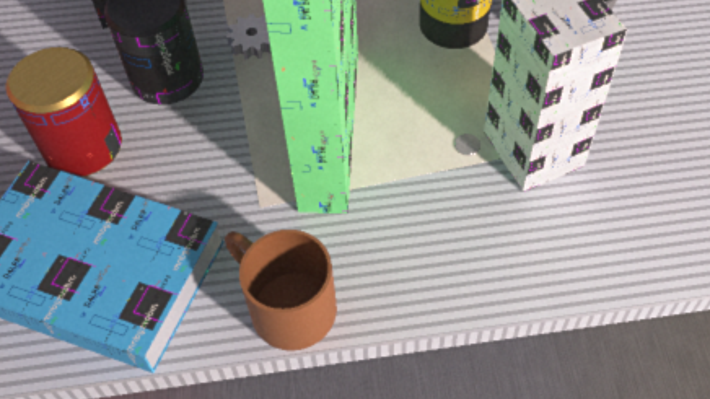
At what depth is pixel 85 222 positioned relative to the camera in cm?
80.0

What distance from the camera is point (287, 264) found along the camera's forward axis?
0.786 m

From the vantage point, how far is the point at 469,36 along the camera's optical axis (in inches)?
36.28

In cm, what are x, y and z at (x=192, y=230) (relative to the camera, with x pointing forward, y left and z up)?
(79.1, 14.0, -2.6)

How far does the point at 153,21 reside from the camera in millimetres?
821

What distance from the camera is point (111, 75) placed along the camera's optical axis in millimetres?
931

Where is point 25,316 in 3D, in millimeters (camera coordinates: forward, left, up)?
(761, 268, -95)

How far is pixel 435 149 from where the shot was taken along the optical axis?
869 mm

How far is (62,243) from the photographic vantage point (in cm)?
79.0

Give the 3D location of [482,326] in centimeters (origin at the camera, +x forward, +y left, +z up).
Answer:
(77.1, -11.1, -10.9)

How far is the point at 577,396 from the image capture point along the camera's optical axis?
1629mm

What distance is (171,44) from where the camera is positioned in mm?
839
